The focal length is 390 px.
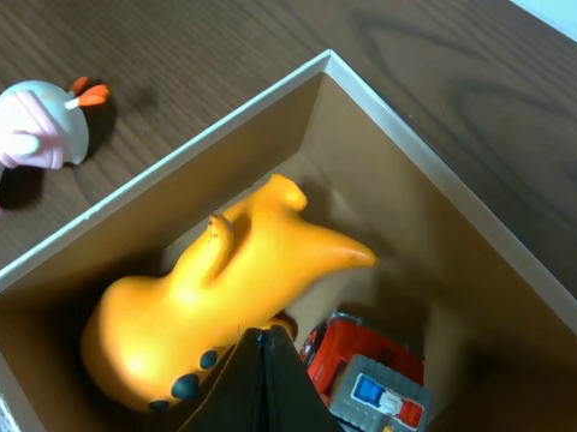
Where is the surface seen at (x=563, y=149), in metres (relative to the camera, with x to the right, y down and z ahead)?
(0.202, -0.049, 0.299)

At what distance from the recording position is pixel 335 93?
0.187 metres

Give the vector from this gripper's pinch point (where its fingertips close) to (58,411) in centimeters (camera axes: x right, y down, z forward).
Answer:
(-8.0, 3.9, 4.6)

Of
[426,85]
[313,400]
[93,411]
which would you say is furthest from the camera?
[426,85]

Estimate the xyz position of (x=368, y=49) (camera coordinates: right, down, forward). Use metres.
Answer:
(0.061, -0.129, 0.306)

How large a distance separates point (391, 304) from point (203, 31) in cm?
24.1

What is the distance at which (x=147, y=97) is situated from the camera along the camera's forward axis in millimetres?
274

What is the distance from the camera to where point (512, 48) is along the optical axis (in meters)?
0.321

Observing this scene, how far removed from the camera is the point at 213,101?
27.9 cm

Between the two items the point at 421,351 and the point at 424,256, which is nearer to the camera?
the point at 424,256

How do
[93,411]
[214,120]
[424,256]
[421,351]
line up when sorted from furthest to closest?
[214,120] → [421,351] → [424,256] → [93,411]

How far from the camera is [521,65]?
31.7 centimetres

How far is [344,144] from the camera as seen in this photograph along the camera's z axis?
21.7 cm

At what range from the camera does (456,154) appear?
28.8 centimetres

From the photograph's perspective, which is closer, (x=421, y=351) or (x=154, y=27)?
(x=421, y=351)

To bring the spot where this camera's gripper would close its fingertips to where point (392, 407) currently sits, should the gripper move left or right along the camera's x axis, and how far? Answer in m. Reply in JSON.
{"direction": "right", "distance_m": 0.049}

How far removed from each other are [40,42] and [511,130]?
0.358 m

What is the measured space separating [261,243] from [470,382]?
159mm

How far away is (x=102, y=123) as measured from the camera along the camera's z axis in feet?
0.868

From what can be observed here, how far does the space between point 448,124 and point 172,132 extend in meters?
0.201

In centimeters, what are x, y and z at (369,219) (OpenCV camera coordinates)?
(5.1, 0.2, 25.2)

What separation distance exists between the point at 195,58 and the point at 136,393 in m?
0.231

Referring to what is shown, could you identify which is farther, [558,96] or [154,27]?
[558,96]

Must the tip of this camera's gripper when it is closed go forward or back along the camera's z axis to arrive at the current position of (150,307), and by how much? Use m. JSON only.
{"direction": "forward", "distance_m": 0.079}

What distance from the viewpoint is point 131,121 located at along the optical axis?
0.877 feet

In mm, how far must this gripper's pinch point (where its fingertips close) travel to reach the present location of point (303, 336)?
150

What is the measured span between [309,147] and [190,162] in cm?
11.1
